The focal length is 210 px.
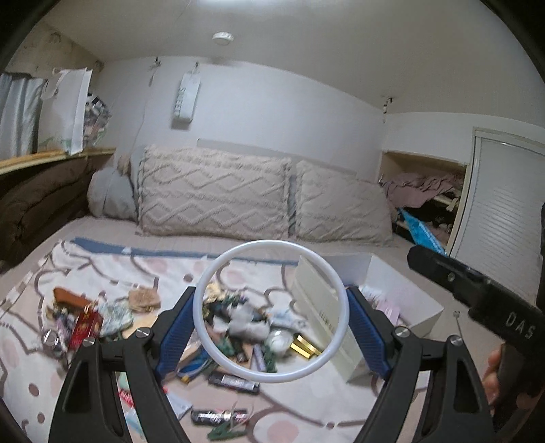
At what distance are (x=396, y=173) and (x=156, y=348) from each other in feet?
6.322

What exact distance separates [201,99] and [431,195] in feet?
5.105

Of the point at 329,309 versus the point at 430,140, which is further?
the point at 430,140

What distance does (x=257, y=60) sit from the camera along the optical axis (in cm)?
96.4

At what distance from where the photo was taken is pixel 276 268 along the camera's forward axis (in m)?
0.598

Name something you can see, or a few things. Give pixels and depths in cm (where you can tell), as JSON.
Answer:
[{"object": "blue packet", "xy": [422, 233], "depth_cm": 13.1}, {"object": "red packet", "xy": [83, 329]}, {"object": "brown duvet", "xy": [37, 201]}, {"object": "open closet", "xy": [426, 194], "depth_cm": 107.5}, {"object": "white plastic ring", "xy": [235, 257]}]

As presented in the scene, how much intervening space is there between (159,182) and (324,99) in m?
1.194

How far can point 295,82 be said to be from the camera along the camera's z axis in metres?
1.114

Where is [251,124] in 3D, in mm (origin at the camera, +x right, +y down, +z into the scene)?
(-117, -675, 1169)

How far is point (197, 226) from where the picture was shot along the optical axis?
0.800m

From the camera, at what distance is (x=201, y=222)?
31.53 inches

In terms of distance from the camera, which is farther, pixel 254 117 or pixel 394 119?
pixel 394 119

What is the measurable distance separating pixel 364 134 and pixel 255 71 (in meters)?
0.924

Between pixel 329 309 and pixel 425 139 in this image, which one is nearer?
pixel 329 309

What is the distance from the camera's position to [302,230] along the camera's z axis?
958 millimetres

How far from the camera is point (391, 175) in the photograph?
1510mm

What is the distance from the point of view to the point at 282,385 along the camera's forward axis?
27.6 centimetres

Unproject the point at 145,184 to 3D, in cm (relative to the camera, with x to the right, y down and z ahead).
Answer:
(-49.7, -19.6, 71.4)
